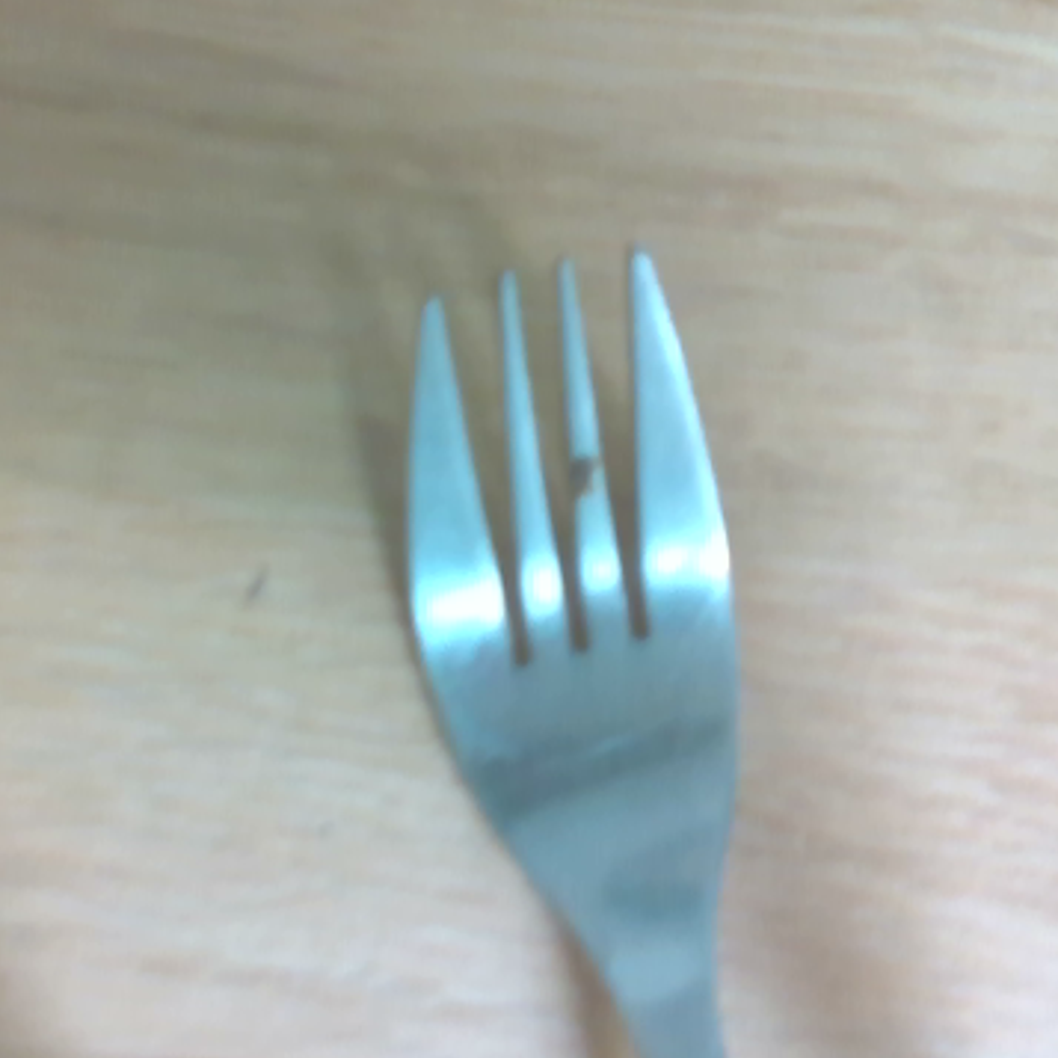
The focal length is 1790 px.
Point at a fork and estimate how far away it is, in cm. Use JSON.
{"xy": [597, 733], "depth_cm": 16.1}
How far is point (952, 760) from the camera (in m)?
0.163
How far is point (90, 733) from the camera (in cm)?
16.1
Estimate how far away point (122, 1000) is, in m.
0.161
